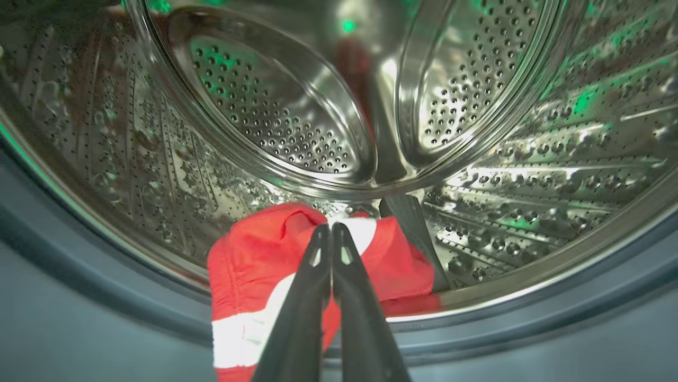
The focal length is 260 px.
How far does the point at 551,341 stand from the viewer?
13.7 cm

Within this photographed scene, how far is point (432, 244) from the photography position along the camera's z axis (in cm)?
33.8

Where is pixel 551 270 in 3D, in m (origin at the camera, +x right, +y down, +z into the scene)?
(0.140, 0.054, 0.163)

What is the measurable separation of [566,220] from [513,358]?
19.0cm

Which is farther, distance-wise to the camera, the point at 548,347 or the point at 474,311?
the point at 474,311

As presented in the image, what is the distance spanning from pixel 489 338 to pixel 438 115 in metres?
0.301

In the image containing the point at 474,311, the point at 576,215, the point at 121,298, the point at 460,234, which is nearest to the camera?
the point at 121,298

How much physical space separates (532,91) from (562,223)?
175 mm

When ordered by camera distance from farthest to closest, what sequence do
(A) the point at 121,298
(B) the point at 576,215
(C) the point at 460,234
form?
(C) the point at 460,234
(B) the point at 576,215
(A) the point at 121,298

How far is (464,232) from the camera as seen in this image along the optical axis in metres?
0.332

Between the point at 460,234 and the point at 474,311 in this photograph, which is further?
the point at 460,234

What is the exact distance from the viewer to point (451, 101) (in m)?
0.367

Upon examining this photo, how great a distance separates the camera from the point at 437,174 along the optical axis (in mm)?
431

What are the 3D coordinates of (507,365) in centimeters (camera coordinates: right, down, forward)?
(9.8, 10.1, 14.2)

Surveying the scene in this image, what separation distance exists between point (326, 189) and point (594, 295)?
359 millimetres

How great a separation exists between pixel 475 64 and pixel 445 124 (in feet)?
0.291

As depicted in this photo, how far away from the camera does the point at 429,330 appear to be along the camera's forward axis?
179mm

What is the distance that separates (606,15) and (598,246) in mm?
253

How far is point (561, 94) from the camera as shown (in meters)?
0.294

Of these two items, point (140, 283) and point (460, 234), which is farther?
point (460, 234)

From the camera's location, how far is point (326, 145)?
16.73 inches

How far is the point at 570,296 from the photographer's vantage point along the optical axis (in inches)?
5.68

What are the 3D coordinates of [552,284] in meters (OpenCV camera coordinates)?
(0.135, 0.060, 0.156)
